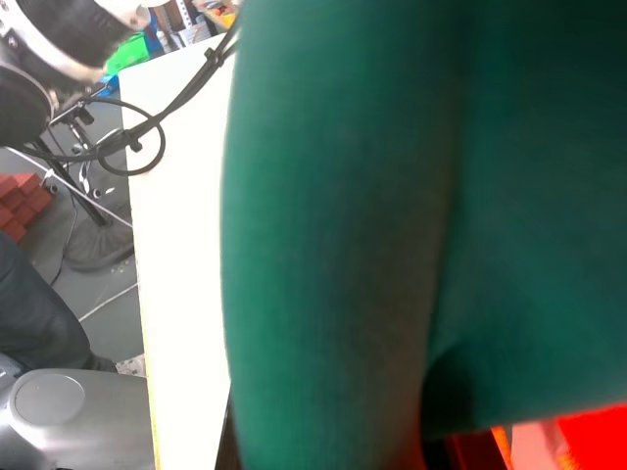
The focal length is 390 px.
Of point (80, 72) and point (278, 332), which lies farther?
point (80, 72)

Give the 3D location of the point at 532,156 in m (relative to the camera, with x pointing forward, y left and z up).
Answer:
(0.056, -0.033, 0.012)

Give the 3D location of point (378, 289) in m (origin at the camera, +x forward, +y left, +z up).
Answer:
(0.054, -0.010, -0.008)

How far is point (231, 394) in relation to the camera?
6.0cm

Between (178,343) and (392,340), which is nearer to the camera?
(392,340)

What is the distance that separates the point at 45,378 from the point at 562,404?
0.395 metres

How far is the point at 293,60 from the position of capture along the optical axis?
51mm

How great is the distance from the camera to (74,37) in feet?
0.817

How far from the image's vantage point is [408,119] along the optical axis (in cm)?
5.2

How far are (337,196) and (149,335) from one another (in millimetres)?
238

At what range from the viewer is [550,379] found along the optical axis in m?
0.062

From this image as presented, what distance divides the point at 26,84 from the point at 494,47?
30.1cm

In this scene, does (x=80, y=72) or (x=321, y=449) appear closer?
(x=321, y=449)

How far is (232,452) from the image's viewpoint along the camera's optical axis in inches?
2.42

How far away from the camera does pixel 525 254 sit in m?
0.059

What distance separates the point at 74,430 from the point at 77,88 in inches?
10.87

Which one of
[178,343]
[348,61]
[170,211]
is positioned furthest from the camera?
[170,211]

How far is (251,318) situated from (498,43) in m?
0.052

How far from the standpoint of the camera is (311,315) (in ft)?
0.172

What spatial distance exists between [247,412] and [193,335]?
0.206m

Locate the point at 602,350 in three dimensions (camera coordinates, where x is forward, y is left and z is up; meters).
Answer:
(0.059, -0.045, -0.018)

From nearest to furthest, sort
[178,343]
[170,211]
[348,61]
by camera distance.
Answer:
[348,61] → [178,343] → [170,211]

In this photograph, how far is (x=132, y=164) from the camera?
397mm
